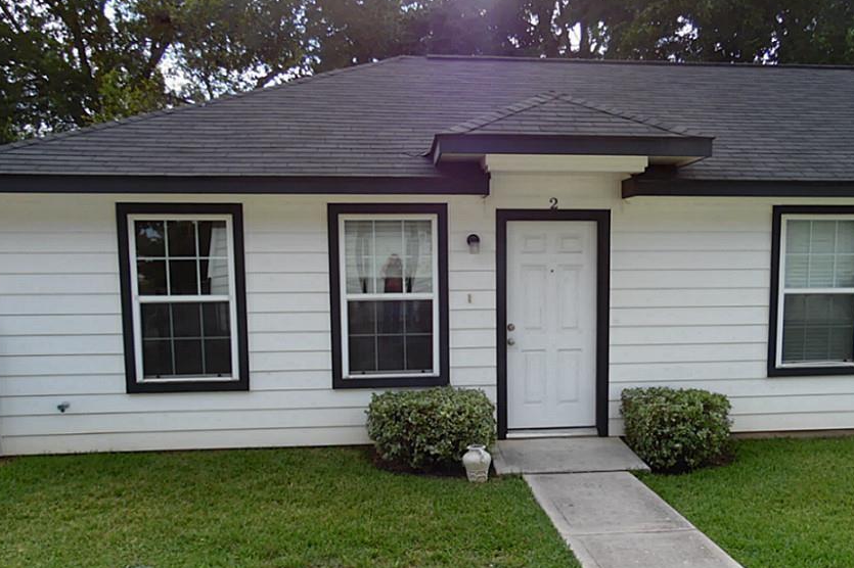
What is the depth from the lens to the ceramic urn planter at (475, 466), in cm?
551.2
